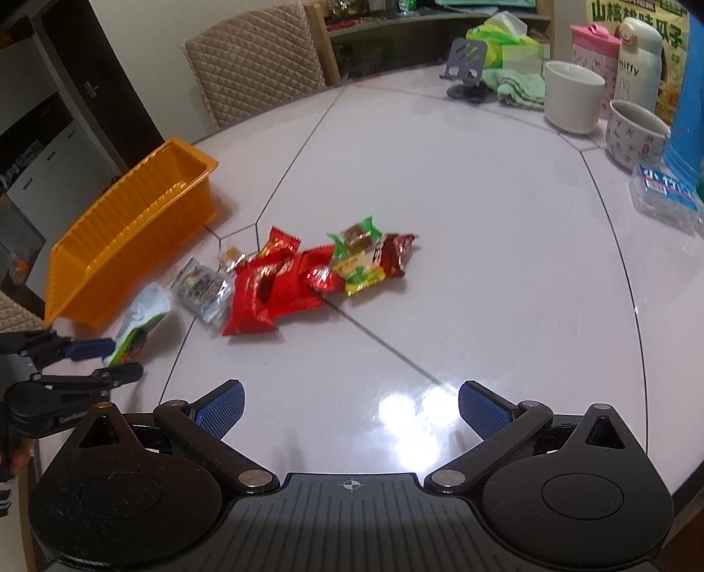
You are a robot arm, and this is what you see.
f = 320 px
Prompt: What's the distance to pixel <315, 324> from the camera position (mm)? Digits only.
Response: 254

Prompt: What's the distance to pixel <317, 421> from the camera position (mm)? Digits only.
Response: 211

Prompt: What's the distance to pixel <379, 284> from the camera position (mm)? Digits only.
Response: 261

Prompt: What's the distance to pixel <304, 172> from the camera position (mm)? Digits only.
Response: 375

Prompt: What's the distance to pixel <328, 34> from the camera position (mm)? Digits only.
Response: 726

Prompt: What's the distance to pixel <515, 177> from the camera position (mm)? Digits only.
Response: 297

